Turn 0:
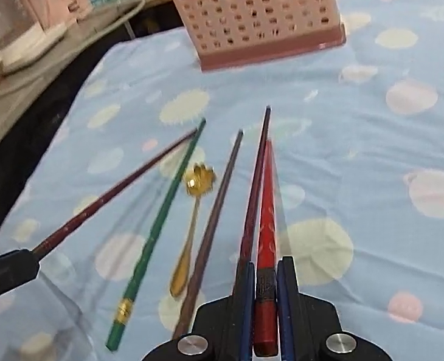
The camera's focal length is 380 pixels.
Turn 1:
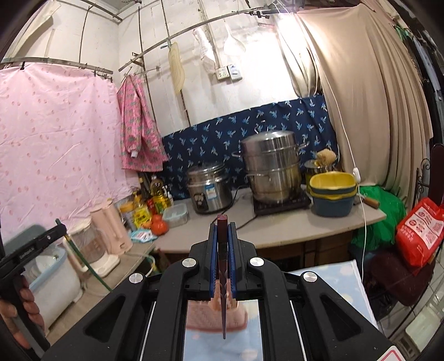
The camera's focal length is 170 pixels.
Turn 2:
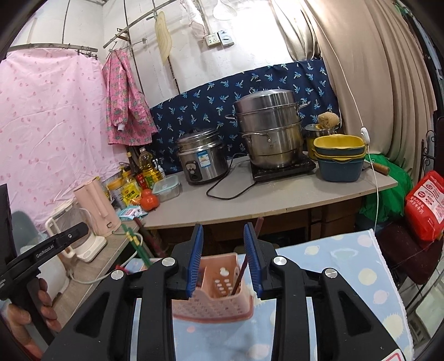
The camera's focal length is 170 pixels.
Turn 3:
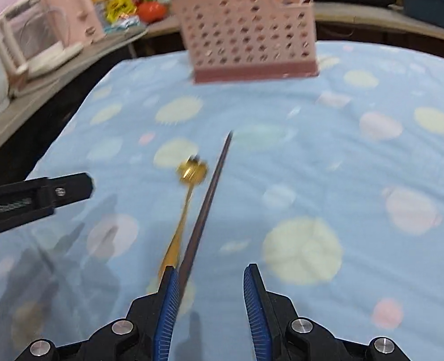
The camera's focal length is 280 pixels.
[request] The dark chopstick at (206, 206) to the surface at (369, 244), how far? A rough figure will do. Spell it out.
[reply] thirteen centimetres
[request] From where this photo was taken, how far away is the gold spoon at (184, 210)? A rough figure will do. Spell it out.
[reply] twenty-two centimetres
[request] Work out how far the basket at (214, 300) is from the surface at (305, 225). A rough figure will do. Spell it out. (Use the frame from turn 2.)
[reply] sixty centimetres
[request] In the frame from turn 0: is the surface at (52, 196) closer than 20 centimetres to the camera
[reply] no
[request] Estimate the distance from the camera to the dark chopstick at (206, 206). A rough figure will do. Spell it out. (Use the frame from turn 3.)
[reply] twenty-two centimetres
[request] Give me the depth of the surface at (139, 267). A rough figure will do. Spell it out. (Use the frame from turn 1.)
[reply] sixty-eight centimetres
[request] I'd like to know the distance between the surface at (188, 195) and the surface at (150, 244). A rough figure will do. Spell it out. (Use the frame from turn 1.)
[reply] sixty-five centimetres
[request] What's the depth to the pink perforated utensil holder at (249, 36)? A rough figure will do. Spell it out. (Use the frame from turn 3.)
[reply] thirty-three centimetres
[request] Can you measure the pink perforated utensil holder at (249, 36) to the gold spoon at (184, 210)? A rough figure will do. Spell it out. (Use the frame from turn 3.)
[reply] twenty-five centimetres
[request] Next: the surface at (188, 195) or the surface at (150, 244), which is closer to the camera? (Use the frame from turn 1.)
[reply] the surface at (150, 244)
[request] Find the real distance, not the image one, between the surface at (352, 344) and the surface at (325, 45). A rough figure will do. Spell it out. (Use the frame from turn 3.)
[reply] fifty centimetres
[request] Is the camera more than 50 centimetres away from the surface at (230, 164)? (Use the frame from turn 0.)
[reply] no
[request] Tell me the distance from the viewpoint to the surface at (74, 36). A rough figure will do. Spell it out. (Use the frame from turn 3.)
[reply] sixty-two centimetres
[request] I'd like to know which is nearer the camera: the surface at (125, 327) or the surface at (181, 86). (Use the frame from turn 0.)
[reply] the surface at (125, 327)
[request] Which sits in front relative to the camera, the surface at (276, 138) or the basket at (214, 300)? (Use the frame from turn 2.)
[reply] the basket at (214, 300)
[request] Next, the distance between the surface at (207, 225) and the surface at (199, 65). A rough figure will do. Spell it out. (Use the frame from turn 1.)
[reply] one hundred thirteen centimetres
